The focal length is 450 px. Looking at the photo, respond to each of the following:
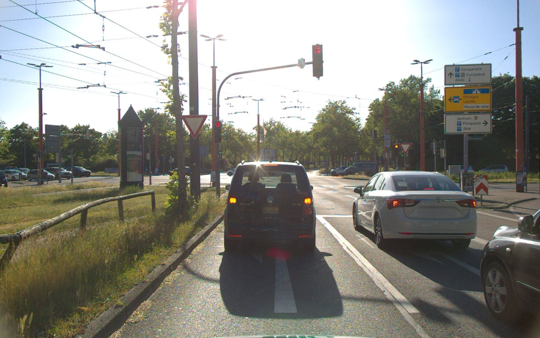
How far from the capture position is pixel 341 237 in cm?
1011

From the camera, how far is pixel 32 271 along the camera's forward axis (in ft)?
15.4

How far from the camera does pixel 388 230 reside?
8.60m

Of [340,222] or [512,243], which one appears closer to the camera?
[512,243]

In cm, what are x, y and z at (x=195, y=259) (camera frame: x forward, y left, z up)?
(766, 133, -150)

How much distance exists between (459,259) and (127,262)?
536 cm

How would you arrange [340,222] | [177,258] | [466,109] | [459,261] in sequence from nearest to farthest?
1. [177,258]
2. [459,261]
3. [340,222]
4. [466,109]

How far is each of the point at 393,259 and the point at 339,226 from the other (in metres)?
4.14

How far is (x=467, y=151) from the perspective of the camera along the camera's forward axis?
72.6 metres

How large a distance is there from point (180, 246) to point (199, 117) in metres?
7.16

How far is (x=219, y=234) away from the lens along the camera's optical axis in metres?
10.6

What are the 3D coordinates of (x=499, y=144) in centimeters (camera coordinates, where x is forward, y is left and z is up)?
(6611, -3271, 295)

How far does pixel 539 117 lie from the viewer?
6110 cm

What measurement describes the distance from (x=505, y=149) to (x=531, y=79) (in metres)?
10.4

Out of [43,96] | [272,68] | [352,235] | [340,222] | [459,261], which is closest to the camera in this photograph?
[459,261]

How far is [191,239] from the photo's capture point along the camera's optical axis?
8.91 m

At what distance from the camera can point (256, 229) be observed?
7.88 meters

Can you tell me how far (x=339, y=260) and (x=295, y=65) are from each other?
36.1ft

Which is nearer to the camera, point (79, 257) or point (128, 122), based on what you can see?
point (79, 257)

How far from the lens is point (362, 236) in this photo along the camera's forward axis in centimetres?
1040

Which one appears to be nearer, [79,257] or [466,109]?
[79,257]

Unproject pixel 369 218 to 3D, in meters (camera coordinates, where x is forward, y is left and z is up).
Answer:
(10.23, -2.13, -1.11)

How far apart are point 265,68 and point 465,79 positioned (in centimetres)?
1082
